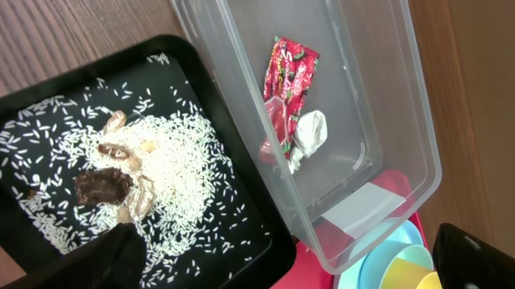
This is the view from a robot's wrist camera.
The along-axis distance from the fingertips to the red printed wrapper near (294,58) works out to 27.2 centimeters.
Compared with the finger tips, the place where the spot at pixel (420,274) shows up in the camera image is lower.
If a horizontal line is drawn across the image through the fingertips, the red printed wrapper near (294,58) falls above it.
